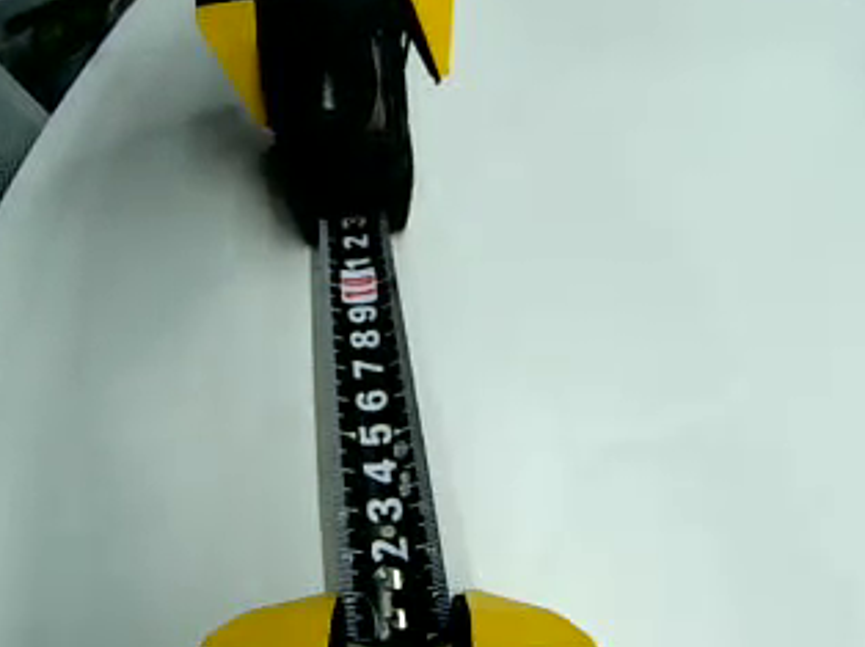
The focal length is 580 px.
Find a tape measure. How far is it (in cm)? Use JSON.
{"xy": [389, 582], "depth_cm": 11.6}
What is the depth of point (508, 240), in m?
0.191
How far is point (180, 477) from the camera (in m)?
0.145
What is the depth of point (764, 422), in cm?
14.3
